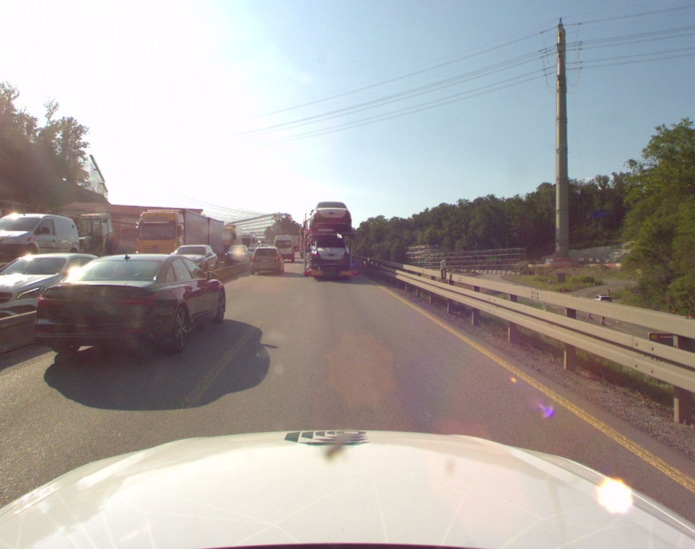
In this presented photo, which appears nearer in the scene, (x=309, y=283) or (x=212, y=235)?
(x=309, y=283)

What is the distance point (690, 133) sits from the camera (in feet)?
211

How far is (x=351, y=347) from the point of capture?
24.6 ft

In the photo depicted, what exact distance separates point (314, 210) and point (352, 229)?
10.1ft

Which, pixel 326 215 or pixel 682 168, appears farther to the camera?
pixel 682 168

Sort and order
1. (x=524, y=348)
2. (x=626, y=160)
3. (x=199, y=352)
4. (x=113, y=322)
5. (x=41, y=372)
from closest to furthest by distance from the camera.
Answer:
(x=113, y=322) → (x=41, y=372) → (x=199, y=352) → (x=524, y=348) → (x=626, y=160)

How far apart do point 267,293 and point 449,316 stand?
22.8ft

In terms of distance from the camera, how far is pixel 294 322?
33.2ft

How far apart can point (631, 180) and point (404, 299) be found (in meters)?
76.1

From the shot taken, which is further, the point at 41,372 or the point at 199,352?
the point at 199,352

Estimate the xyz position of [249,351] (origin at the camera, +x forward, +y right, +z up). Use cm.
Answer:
(722, -145, -109)

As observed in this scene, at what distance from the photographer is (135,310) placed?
230 inches

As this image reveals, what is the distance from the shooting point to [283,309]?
12.1 metres

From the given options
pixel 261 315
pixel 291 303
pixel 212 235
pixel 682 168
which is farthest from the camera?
pixel 682 168

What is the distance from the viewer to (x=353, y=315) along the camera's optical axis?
11122mm

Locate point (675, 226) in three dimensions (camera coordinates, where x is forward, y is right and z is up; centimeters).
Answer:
(5637, 3564, 530)

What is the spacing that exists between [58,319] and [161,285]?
1.67 meters

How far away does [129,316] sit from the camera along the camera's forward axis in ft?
18.3

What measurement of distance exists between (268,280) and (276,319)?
1295 cm

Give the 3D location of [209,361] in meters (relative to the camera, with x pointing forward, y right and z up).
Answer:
(6.55, -1.86, -1.13)

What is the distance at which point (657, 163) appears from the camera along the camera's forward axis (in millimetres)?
72270

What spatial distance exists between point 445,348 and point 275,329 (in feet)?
10.5

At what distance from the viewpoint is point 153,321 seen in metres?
5.98
